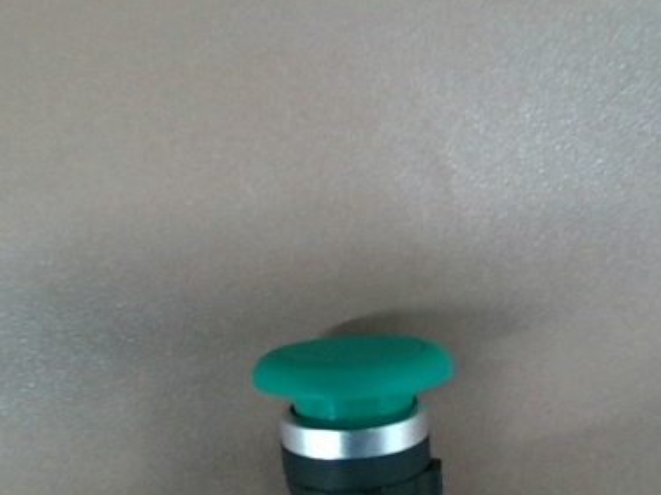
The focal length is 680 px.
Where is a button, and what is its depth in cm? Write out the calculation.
Position in the image: (353, 374)
Opposite edges: (252, 380), (443, 380)
Apparent size = 443 - 252 = 191 px
Real size ≈ 3.6 cm
Distance from the camera = focal length × real size / apparent size = 680 × 3.6 / 191 = 12.8 cm
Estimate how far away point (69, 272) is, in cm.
15.3
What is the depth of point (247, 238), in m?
0.151
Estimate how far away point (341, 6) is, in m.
0.143
